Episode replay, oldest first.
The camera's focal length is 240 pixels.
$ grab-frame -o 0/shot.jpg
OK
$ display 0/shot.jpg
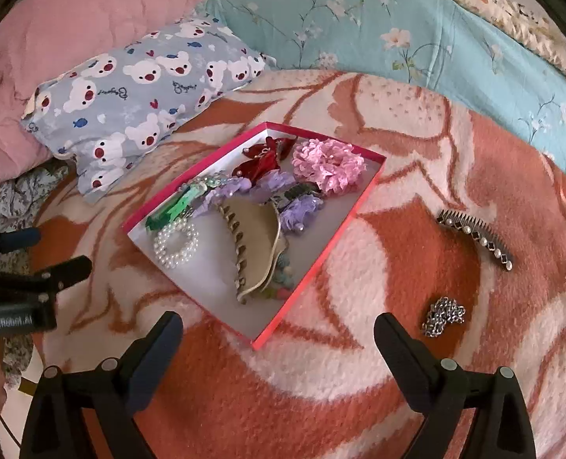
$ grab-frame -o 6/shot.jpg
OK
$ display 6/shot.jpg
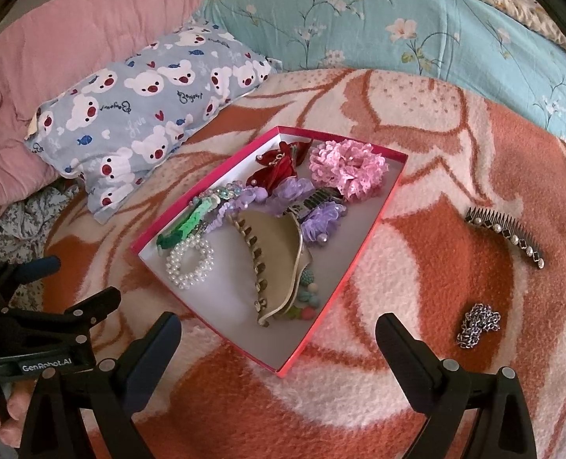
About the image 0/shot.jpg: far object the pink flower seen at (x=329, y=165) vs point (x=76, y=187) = point (x=76, y=187)
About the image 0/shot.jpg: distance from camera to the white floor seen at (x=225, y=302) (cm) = 20.5
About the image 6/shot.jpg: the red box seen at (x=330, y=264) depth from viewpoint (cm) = 21.2
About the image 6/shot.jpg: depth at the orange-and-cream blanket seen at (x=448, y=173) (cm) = 28.0
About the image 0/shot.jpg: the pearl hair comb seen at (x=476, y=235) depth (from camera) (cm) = 22.1
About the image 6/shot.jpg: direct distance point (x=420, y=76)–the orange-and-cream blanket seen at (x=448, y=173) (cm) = 23.8
